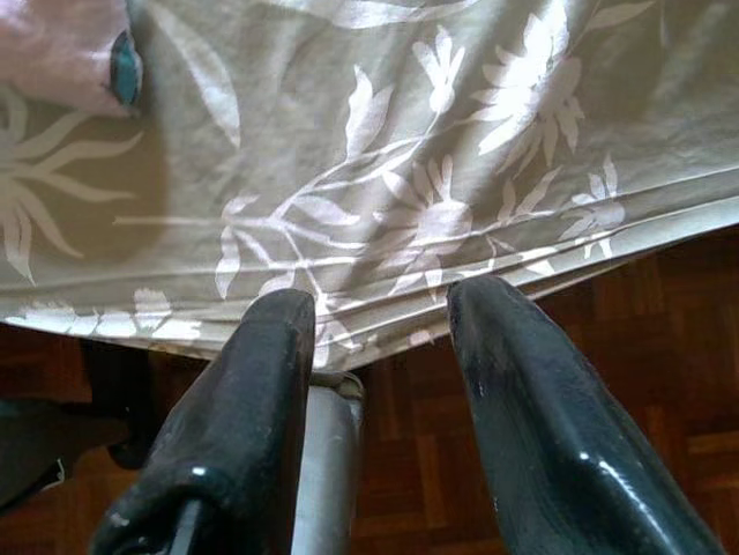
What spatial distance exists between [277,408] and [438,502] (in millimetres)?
777

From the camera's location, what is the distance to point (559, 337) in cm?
7.2

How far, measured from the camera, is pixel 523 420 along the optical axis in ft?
0.21

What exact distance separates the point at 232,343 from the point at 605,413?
0.175 feet

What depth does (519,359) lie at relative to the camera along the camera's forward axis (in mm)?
67

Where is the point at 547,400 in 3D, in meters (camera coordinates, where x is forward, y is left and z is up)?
(0.059, -0.023, -0.016)

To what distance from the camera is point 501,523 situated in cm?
7.8

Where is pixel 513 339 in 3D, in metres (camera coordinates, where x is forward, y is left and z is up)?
(0.071, -0.022, -0.010)

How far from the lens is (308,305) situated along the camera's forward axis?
93 mm

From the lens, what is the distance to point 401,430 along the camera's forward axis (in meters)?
0.73

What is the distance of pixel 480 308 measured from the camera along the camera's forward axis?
8.4 cm

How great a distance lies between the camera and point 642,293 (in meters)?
0.75

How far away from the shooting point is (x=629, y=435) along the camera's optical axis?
5.8 centimetres

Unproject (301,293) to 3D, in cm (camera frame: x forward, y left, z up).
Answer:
(9.6, 1.3, -0.4)
